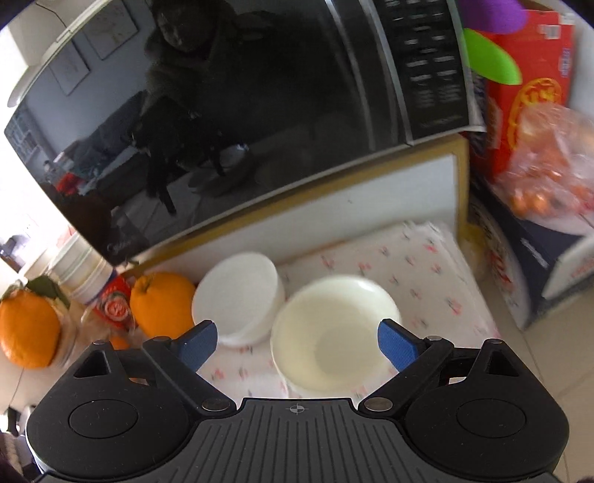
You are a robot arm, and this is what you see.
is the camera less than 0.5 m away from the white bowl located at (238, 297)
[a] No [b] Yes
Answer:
b
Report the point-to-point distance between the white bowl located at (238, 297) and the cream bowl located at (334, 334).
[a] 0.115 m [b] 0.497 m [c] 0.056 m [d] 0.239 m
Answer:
a
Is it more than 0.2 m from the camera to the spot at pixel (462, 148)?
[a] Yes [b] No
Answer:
a
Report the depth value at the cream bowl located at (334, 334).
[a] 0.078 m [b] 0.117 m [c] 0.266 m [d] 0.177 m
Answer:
c
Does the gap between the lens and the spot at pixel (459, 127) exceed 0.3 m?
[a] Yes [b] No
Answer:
b
